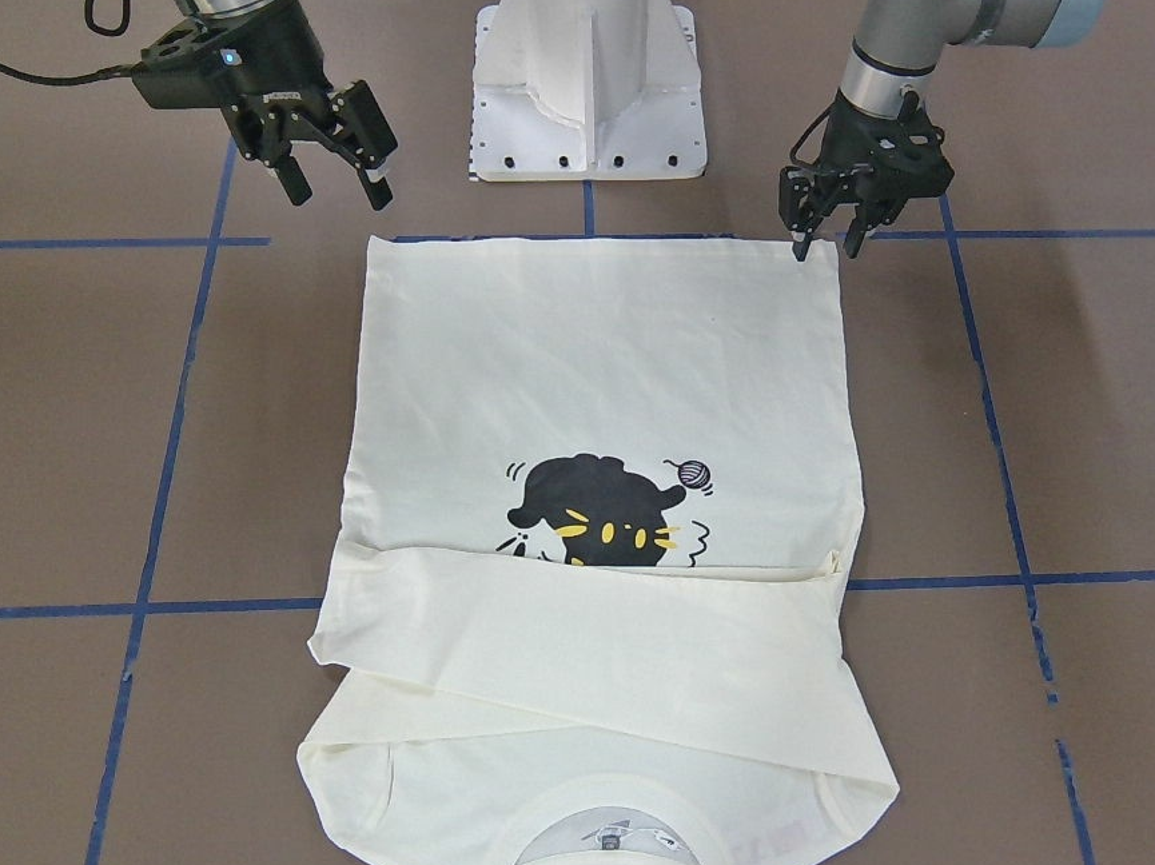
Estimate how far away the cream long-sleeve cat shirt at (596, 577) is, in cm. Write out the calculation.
Opposite edges: (338, 577), (853, 577)
Real span ≈ 45.7 cm
Span in pixels = 853 − 338 = 515 px
Focal length ≈ 920 px
Depth = focal length × real span / span in pixels = 920 × 45.7 / 515 = 81.6 cm
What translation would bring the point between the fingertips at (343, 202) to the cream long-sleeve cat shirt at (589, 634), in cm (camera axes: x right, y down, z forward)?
21.4, 37.9, 0.9
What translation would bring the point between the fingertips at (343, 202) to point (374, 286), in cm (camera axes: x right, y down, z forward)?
-1.8, 4.4, 14.5
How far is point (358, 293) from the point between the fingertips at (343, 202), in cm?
16.6
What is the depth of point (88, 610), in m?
0.811
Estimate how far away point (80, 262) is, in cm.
96.4
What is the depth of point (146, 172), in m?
1.011
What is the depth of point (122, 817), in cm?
74.4
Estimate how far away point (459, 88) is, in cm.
108.2
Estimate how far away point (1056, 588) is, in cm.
85.4
